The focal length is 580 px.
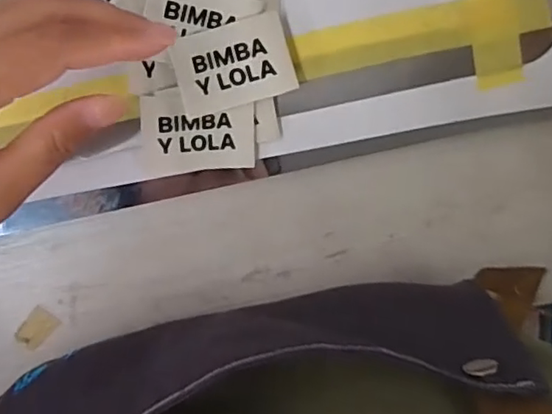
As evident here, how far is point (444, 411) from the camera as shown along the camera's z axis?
0.233 meters

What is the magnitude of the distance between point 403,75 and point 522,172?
0.094m

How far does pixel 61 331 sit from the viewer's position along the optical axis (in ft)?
1.106

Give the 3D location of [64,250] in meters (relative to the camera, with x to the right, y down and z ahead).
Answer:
(-0.122, 0.025, 0.327)

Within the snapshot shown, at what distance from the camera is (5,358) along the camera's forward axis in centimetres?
33.7

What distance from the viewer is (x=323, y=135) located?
31.3 cm

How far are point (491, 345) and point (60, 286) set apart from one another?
0.736ft

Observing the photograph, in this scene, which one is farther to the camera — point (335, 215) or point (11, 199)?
point (335, 215)

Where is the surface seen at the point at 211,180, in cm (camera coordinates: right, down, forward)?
(-3.5, -1.4, 31.1)

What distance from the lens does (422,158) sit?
0.339 meters

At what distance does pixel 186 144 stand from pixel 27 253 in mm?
117

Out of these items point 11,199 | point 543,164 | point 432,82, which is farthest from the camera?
point 543,164

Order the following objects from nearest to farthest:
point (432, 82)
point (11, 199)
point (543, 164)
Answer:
point (11, 199) → point (432, 82) → point (543, 164)

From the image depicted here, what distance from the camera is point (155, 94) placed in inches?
11.17

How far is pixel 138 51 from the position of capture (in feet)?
0.675

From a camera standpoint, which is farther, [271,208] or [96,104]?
[271,208]

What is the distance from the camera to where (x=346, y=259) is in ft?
1.147

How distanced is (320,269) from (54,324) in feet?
0.520

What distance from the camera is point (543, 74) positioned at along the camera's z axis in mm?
319

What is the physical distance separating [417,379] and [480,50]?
0.172 meters

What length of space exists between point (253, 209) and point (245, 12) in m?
0.113

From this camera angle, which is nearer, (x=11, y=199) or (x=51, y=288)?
(x=11, y=199)

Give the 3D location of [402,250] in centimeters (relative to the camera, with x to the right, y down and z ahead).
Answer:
(7.1, 2.4, 35.4)
